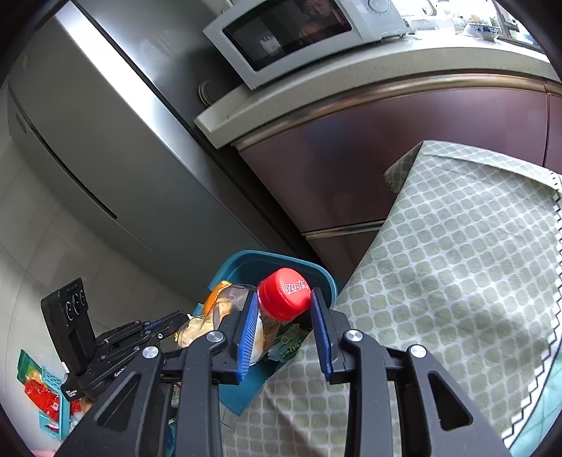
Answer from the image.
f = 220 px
- estimated depth of the surface at <312, 134> (millimeters): 356
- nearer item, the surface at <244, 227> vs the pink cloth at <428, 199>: not in frame
- can see the green patterned cloth: yes
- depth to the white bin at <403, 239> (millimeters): no white bin in this image
- the bin at <266, 262> camera distance (millimeters): 292
